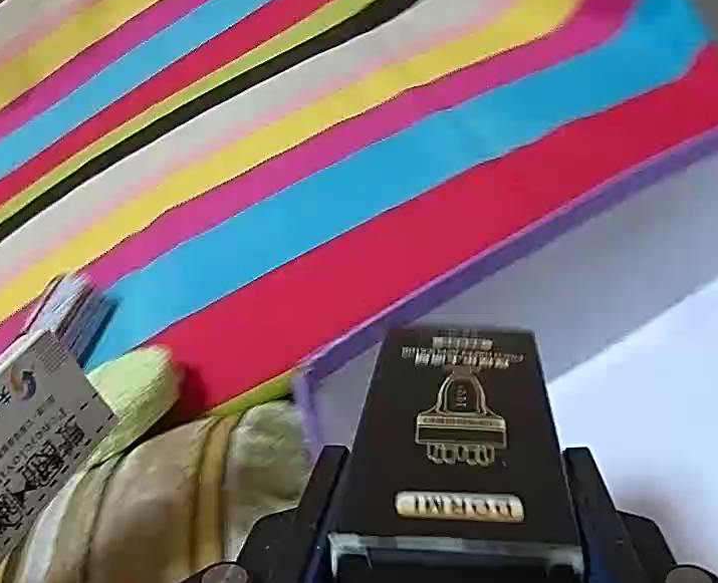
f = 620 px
(1) the depth at the black carton at (x=458, y=501)?
[A] 13.8 centimetres
[B] 21.0 centimetres
[C] 9.0 centimetres
[D] 5.9 centimetres
Solution: [C]
(2) From the black carton at (x=458, y=501), how far is the surface at (x=361, y=20)?
[A] 91.3 centimetres
[B] 24.7 centimetres
[C] 47.5 centimetres
Solution: [C]
(3) I wonder if the surface at (x=200, y=291) is further away from the camera than the surface at (x=361, y=20).
[A] Yes
[B] No
Solution: [B]
(4) Camera distance of the surface at (x=664, y=513)?
[A] 42.9 centimetres
[B] 25.1 centimetres
Solution: [B]
(5) By what amount is the surface at (x=397, y=216) deeper than the surface at (x=100, y=409)?
[A] 30.1 centimetres
[B] 14.8 centimetres
Solution: [B]
(6) What's the spatial distance between the surface at (x=664, y=513) and the surface at (x=200, y=291)?
[A] 16.9 centimetres
[B] 39.1 centimetres
[C] 11.1 centimetres
[D] 25.7 centimetres
Solution: [D]
(7) Let me know the depth of the surface at (x=677, y=413).
[A] 14.6 centimetres
[B] 28.3 centimetres
[C] 7.5 centimetres
Solution: [B]
(8) Compute the depth of the surface at (x=685, y=229) in camera coordinates.
[A] 7.5 centimetres
[B] 3.8 centimetres
[C] 28.4 centimetres
[D] 14.6 centimetres
Solution: [C]
